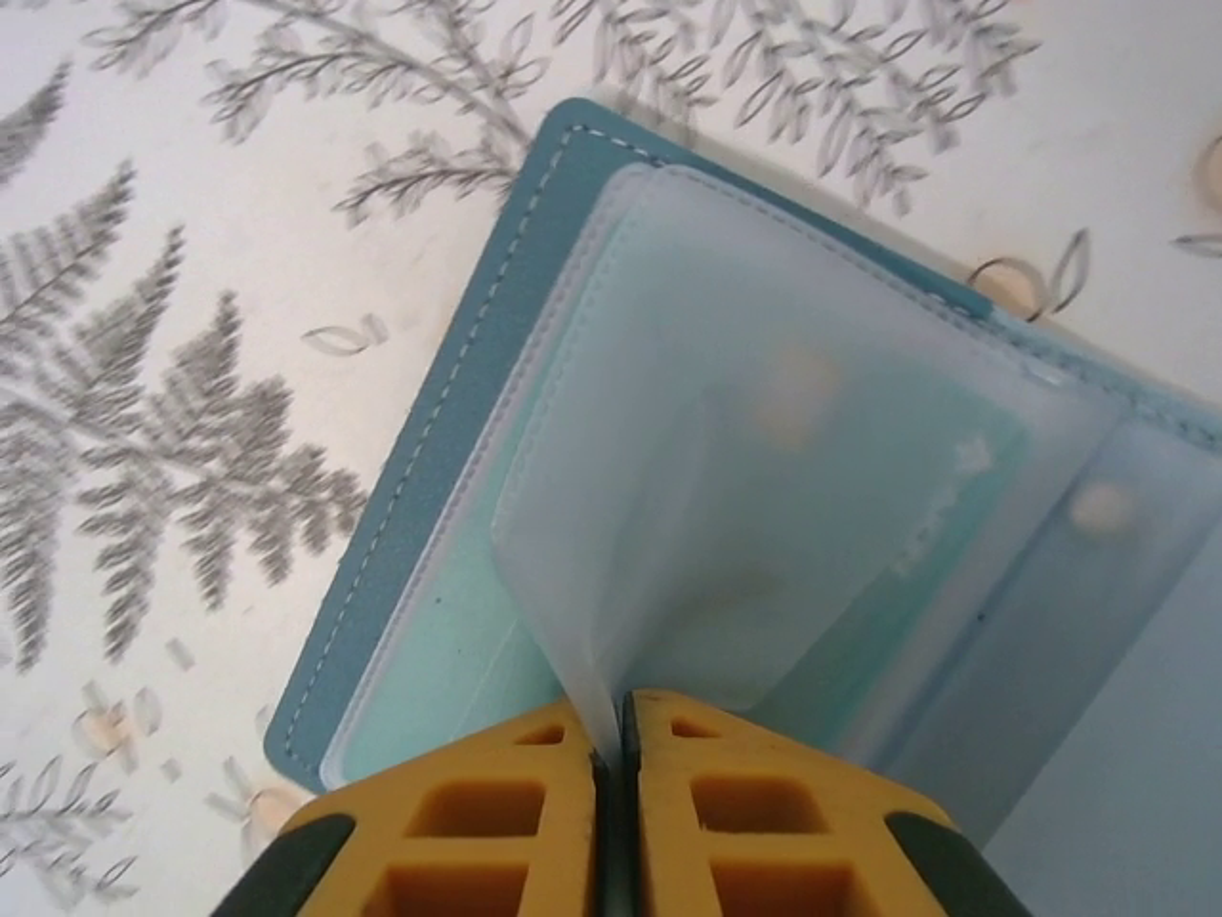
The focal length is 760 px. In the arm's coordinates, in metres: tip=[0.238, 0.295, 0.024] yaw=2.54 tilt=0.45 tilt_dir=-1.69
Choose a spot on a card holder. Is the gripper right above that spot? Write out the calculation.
Card holder: pixel (413, 461)
Going straight down, the gripper lands at: (634, 698)
Gap right in the picture ≈ -0.031 m
Gap up in the picture ≈ 0.032 m
Picture right, in the arm's axes = (cos(yaw), sin(yaw)) = (cos(2.54), sin(2.54)) = (-0.824, 0.566)
Picture up, in the arm's axes = (-sin(yaw), cos(yaw)) = (-0.566, -0.824)
Move = gap right × picture right + gap up × picture up = -0.031 × (-0.824, 0.566) + 0.032 × (-0.566, -0.824) = (0.007, -0.044) m
New position = tip + move = (0.238, 0.295) + (0.007, -0.044) = (0.245, 0.251) m
Length of the move = √(0.007² + (-0.044)²) = 0.045 m
Lined up (within 0.02 m)? 0.045 ≥ 0.02, so no
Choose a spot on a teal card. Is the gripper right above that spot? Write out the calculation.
Teal card: pixel (917, 507)
Going straight down, the gripper lands at: (634, 698)
Gap right in the picture ≈ 0.035 m
Gap up in the picture ≈ 0.028 m
Picture right, in the arm's axes = (cos(yaw), sin(yaw)) = (cos(2.54), sin(2.54)) = (-0.824, 0.566)
Picture up, in the arm's axes = (-sin(yaw), cos(yaw)) = (-0.566, -0.824)
Move = gap right × picture right + gap up × picture up = 0.035 × (-0.824, 0.566) + 0.028 × (-0.566, -0.824) = (-0.045, -0.003) m
New position = tip + move = (0.238, 0.295) + (-0.045, -0.003) = (0.193, 0.292) m
Length of the move = √((-0.045)² + (-0.003)²) = 0.045 m
Lined up (within 0.02 m)? 0.045 ≥ 0.02, so no
